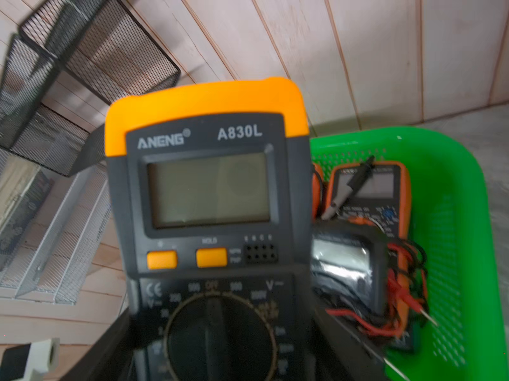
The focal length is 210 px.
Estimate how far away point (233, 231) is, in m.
0.069
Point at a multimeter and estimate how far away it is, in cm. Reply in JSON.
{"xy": [207, 148], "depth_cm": 6.8}
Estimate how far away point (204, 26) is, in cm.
30.6
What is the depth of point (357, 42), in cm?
27.3
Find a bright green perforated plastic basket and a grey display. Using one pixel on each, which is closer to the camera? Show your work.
Bright green perforated plastic basket: at (462, 352), depth ~ 16.1 cm
Grey display: at (209, 191), depth ~ 6.9 cm
Depths: 6.9 < 16.1
Closer: grey display
